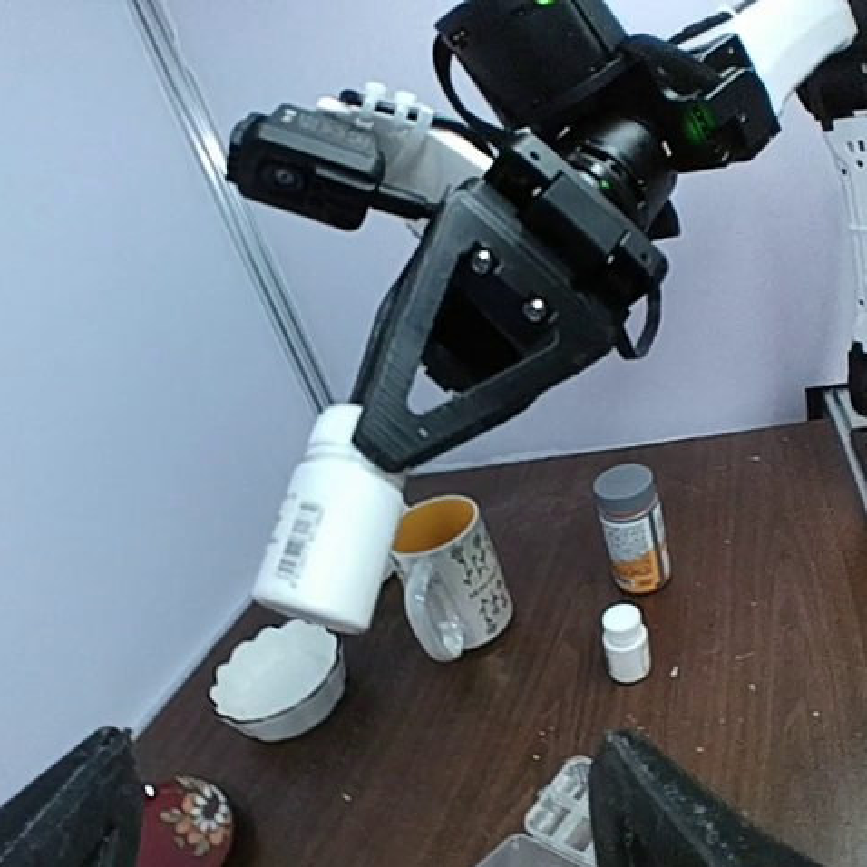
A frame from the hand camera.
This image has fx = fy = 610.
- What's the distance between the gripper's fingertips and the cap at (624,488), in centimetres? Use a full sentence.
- The Euclidean distance from the gripper fingertips to the cap at (624,488) is 43.0 centimeters.
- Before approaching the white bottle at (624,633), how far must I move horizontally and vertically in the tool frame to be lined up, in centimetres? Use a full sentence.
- The in-plane displacement from the gripper axis to the white bottle at (624,633) amounts to 18.5 centimeters right and 19.5 centimeters down.
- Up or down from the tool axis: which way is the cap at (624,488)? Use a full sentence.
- To aim directly at the cap at (624,488), the end effector must shift, in its own frame, down.
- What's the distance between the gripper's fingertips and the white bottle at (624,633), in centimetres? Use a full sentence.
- The Euclidean distance from the gripper fingertips to the white bottle at (624,633) is 36.7 centimeters.
